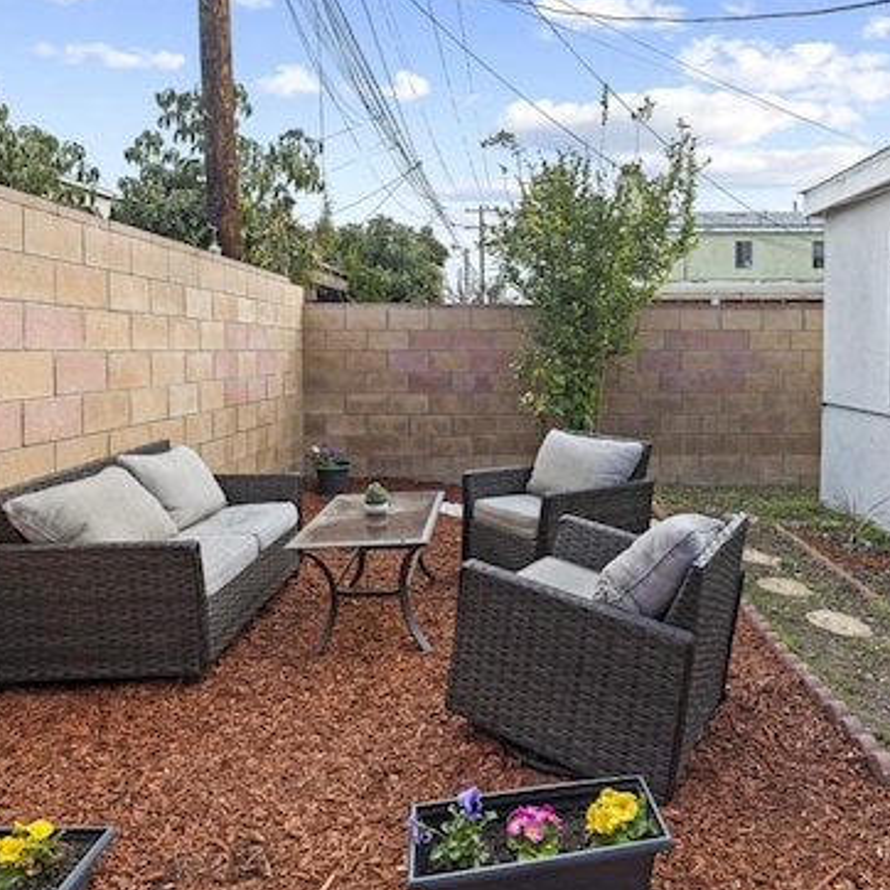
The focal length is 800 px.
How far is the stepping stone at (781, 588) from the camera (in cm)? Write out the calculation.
Endpoints: (756, 583), (813, 593)
True size ≈ 32.8 cm
Size in pixels = √((813 − 756)² + (593 − 583)²) = 58 px
Distance = focal length × true size ÷ size in pixels = 800 × 32.8 ÷ 58 = 452.4 cm
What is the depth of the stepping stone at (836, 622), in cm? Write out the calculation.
Endpoints: (805, 614), (874, 634)
True size ≈ 35.7 cm
Size in pixels = √((874 − 805)² + (634 − 614)²) = 72 px
Distance = focal length × true size ÷ size in pixels = 800 × 35.7 ÷ 72 = 396.7 cm
